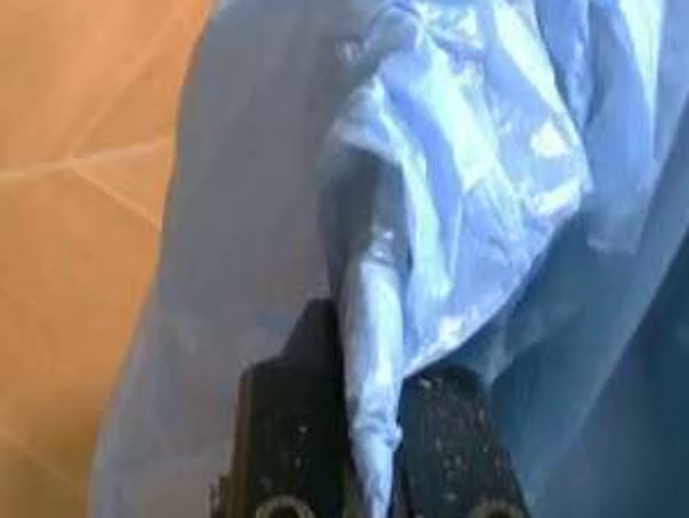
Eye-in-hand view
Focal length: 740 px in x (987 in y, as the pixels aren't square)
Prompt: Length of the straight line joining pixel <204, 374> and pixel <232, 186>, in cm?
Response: 3.1 cm

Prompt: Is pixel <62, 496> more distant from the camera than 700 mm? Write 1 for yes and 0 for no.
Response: 0

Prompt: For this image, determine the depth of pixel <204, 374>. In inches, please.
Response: 5.9 in

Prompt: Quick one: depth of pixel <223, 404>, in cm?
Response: 14.8 cm

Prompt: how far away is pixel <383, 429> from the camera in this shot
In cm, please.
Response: 9.9 cm

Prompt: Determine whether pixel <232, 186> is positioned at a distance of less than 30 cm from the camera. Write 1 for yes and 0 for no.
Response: 1

